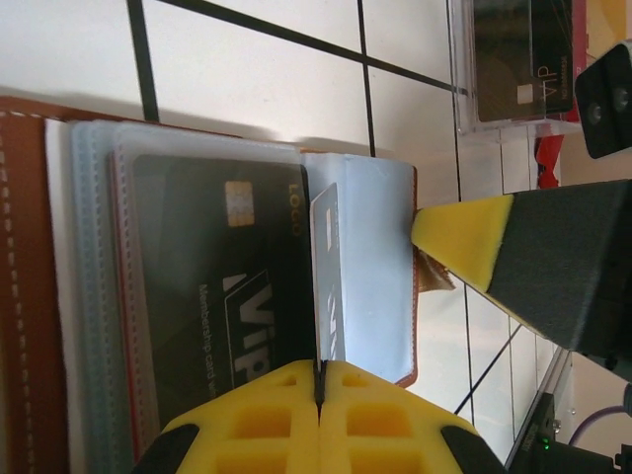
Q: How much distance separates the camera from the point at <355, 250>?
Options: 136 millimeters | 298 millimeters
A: 136 millimeters
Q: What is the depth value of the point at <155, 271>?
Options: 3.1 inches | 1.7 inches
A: 3.1 inches
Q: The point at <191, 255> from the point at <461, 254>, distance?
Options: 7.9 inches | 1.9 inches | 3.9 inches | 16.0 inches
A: 3.9 inches
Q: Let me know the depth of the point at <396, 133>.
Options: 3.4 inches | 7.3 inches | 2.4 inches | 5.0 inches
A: 7.3 inches
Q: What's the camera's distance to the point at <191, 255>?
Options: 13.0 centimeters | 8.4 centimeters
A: 8.4 centimeters
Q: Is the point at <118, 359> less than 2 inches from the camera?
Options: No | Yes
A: No
